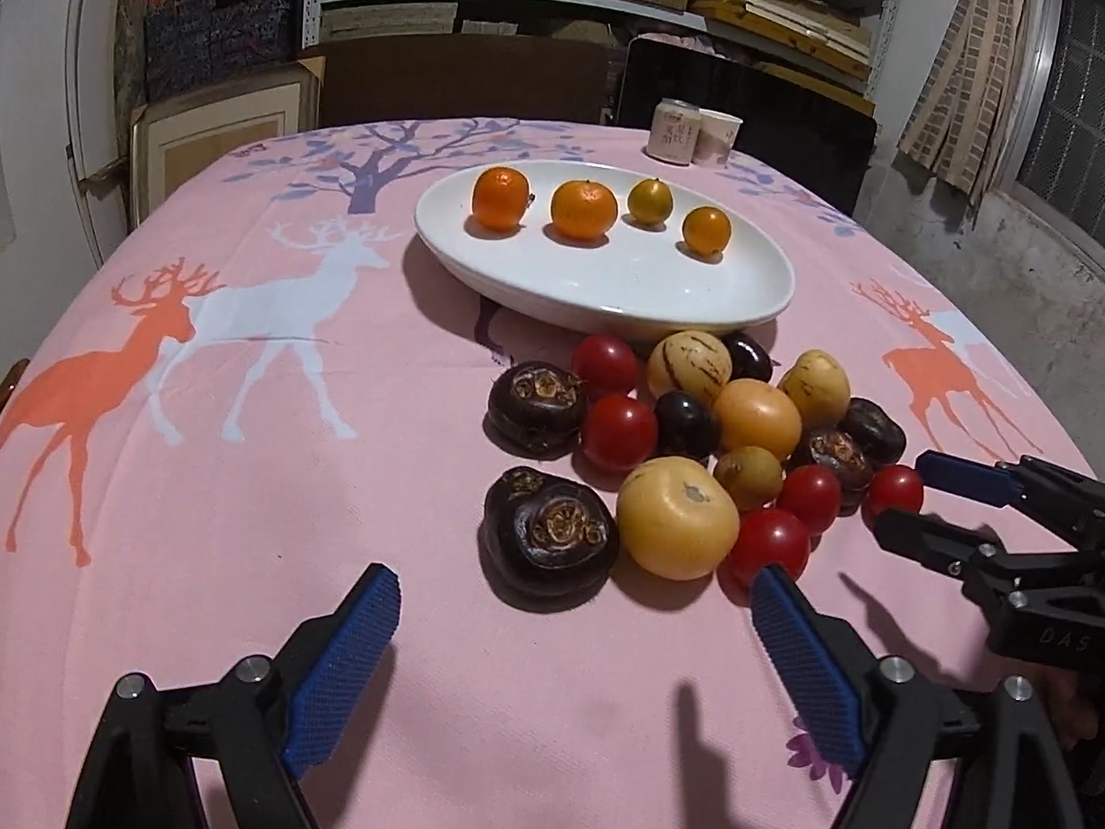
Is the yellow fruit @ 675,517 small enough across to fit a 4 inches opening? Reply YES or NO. YES.
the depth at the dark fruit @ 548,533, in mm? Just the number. 149
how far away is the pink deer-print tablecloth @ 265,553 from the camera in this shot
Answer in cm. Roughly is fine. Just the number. 14
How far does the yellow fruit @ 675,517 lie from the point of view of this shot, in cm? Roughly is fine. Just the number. 15
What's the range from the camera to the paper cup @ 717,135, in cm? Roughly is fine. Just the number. 57
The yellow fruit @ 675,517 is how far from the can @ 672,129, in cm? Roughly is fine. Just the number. 60
